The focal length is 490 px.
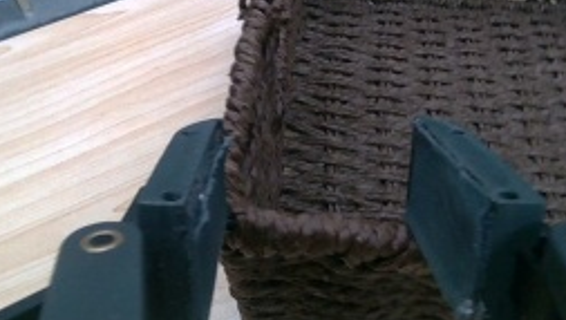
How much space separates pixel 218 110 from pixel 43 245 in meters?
0.120

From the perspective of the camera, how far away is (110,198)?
25.9 cm

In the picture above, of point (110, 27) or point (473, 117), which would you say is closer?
point (473, 117)

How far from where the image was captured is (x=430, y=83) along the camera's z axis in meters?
0.277

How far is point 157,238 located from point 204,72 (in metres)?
0.251

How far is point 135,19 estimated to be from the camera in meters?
0.350

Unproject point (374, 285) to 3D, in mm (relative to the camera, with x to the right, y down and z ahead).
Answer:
(24, 33, 132)

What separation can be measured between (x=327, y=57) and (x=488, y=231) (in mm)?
221

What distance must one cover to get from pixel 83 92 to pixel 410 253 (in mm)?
263

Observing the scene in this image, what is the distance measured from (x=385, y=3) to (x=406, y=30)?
1.08 inches

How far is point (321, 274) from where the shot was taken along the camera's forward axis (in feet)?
0.424

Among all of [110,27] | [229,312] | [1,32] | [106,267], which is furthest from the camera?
[1,32]

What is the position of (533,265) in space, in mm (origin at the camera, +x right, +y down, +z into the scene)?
(37, 16, 74)

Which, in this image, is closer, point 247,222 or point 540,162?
point 247,222

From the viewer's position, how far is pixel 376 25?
0.302m

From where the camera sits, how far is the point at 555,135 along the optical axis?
25.8 centimetres

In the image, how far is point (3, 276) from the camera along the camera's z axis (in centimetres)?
23.5

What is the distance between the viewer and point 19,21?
128.0cm

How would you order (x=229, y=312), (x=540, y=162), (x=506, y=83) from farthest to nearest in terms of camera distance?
(x=506, y=83), (x=540, y=162), (x=229, y=312)

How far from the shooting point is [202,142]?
0.094m

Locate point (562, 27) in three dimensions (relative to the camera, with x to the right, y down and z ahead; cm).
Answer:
(18.0, -8.5, 31.1)

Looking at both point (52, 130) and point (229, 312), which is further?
point (52, 130)
